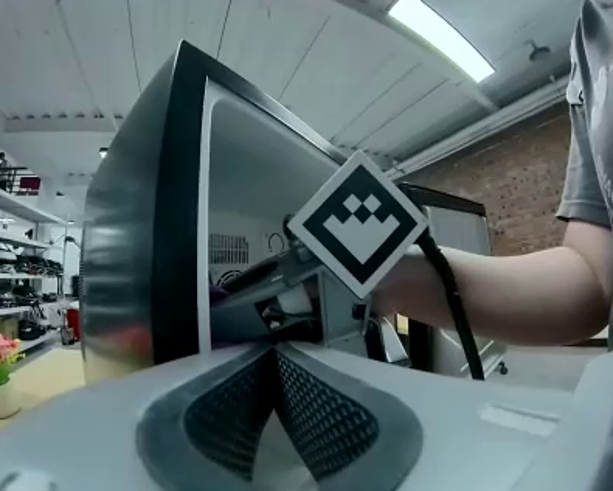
Query: For the surface at <394, 302> and the surface at <416, 95>, which is farther from the camera?
Result: The surface at <416, 95>
Query: Report the depth value at the surface at <185, 179>. [mm] Roughly is fine. Write numbers in words.
Result: Ninety-eight millimetres
Query: whether the surface at <345, 384> is farther from the viewer than the surface at <325, 73>
Return a boolean.
Result: False
Query: What's the depth to the surface at <247, 165>, in mm? Roughly is fine. Write numbers in words.
Result: Two hundred fifteen millimetres
Query: From this vantage point, how far off is the surface at <340, 264>, in mm? Roughly is fine. Write numbers in words.
Result: One hundred thirty-seven millimetres
Query: How far would I have to move to get from the surface at <185, 179> to the surface at <394, 302> in a straight line, in mm? Roughly is fine. Write numbers in words.
Result: One hundred sixty-seven millimetres
Query: need distance the surface at <416, 95> to the surface at <325, 73>
[mm] Roughly is fine. Write numbers in words.
Result: One thousand one hundred twenty-eight millimetres
